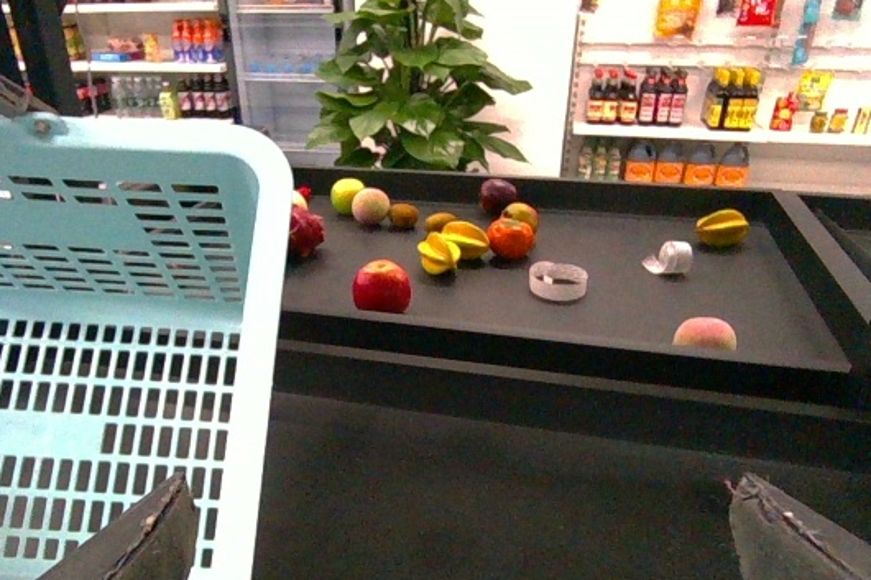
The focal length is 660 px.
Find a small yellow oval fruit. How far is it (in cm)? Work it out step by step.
Pixel: (720, 229)
Edge pixels: (698, 233), (748, 223)
Span in the image = √((748 − 698)² + (233 − 223)²) = 51 px
True span ≈ 9.3 cm
Depth = focal length × true span / span in the image = 660 × 9.3 / 51 = 120.4 cm
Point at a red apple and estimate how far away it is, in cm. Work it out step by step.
Pixel: (382, 286)
Edge pixels: (352, 285), (410, 285)
Span in the image = 410 − 352 = 58 px
True span ≈ 9.0 cm
Depth = focal length × true span / span in the image = 660 × 9.0 / 58 = 102.4 cm
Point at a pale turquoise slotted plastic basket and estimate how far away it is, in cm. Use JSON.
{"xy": [78, 273], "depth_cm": 44.9}
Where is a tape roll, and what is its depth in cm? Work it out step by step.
Pixel: (553, 281)
Edge pixels: (529, 281), (587, 281)
Span in the image = 587 − 529 = 58 px
True span ≈ 9.5 cm
Depth = focal length × true span / span in the image = 660 × 9.5 / 58 = 108.1 cm
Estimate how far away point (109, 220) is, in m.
0.378
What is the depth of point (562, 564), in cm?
61.5
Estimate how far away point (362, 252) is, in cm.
125.4
